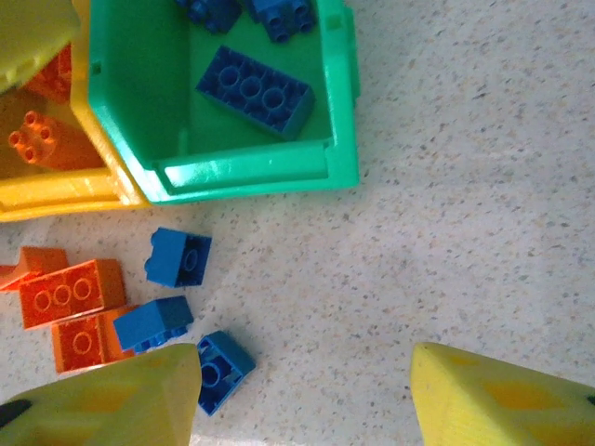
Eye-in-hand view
The orange brick at pixel x=89, y=287 sits toward which compass direction, east or west, if this photo was taken with the camera level and looking north?
[A] west
[B] east
=> A
In a top-to-bottom list of what's in the photo, would the orange brick at pixel x=89, y=287 be placed ahead of the blue brick at pixel x=257, y=92?
[A] yes
[B] no
=> B
After a left-right mirror of this image, would the part of the yellow container at pixel x=33, y=190 sit in the right or left half?
[A] right
[B] left
=> A
If this image were displayed mirrored, would the part of the green container at pixel x=195, y=141 show up on the left or right half?
[A] right
[B] left
=> A
Which direction should a lid resting on the orange brick at pixel x=89, y=287 be shifted in the image to cover the blue brick at pixel x=257, y=92 instead, left or right?
[A] right
[B] left
=> A
